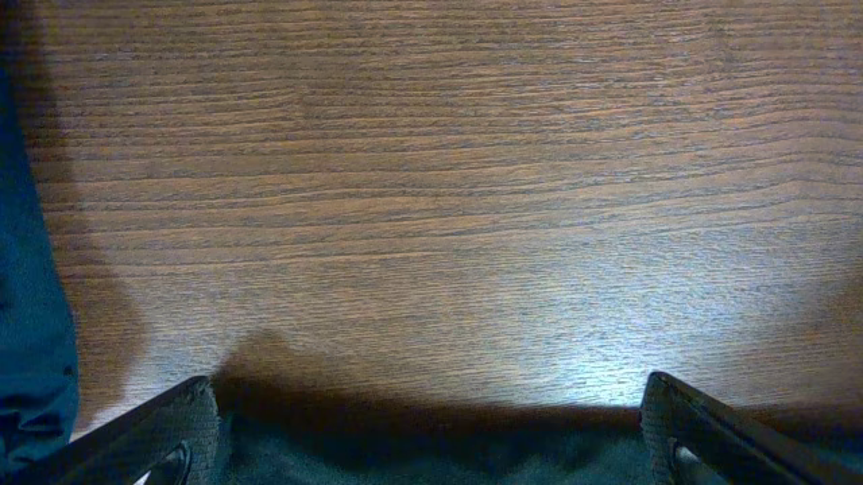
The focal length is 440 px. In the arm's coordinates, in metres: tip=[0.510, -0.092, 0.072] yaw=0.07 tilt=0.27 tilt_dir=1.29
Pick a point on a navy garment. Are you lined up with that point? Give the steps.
Navy garment: pixel (37, 328)
Going straight down, the gripper lands at: (411, 287)
Offset right in the image ≈ -0.127 m
Offset up in the image ≈ -0.007 m
Image right, in the arm's axes = (cos(yaw), sin(yaw)) = (cos(0.07), sin(0.07)) = (0.998, 0.070)
Image up, in the arm's axes = (-sin(yaw), cos(yaw)) = (-0.070, 0.998)
Move = offset right · image right + offset up · image up = -0.127 · (0.998, 0.070) + (-0.007) · (-0.070, 0.998) = (-0.126, -0.016) m
Goal = tip + move = (0.510, -0.092) + (-0.126, -0.016) = (0.384, -0.108) m
Distance to move = √((-0.126)² + (-0.016)²) = 0.127 m
Lined up (within 0.02 m)? 0.127 ≥ 0.02, so no
